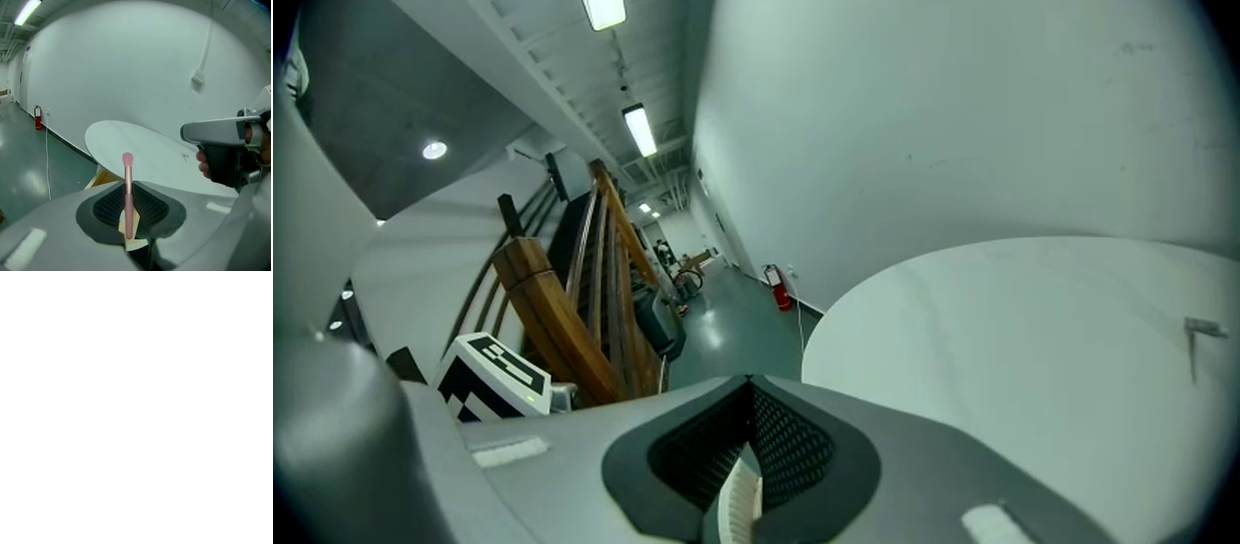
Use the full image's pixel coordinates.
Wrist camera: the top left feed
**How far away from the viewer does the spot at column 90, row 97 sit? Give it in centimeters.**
75.7

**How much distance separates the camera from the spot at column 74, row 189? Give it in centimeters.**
64.6

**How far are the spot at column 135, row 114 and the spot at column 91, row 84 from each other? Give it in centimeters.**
54.8

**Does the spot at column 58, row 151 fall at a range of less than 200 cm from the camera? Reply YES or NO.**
YES.

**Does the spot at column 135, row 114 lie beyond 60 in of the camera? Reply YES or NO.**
NO.

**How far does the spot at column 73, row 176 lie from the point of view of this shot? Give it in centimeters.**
76.3

